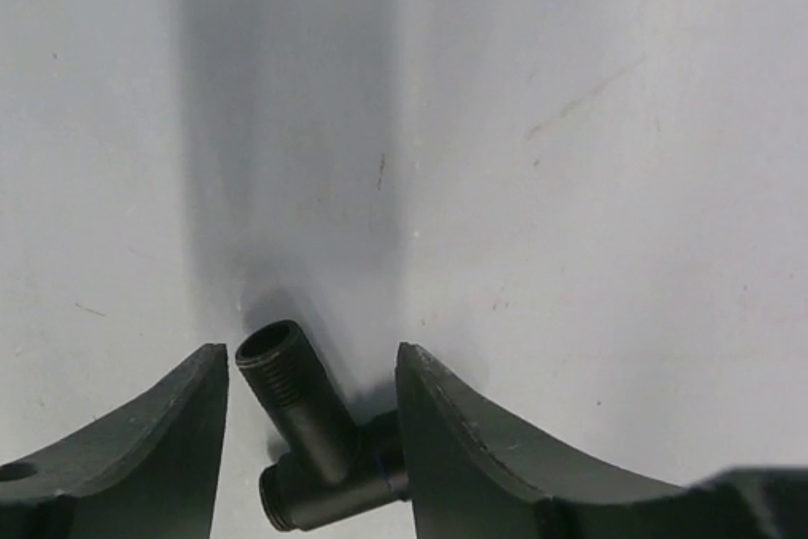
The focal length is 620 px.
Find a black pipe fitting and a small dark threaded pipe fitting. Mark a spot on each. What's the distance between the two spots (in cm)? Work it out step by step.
Black pipe fitting: at (342, 469), depth ≈ 17.4 cm
Small dark threaded pipe fitting: at (279, 363), depth ≈ 15.7 cm
Gap across the image ≈ 3.6 cm
Depth gap = 17.4 - 15.7 = 1.7 cm
Distance = √(gap across the image² + depth gap²) = √(3.6² + 1.7²) = 4.0 cm
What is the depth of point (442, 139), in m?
0.155
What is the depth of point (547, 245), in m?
0.167
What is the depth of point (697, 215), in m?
0.163
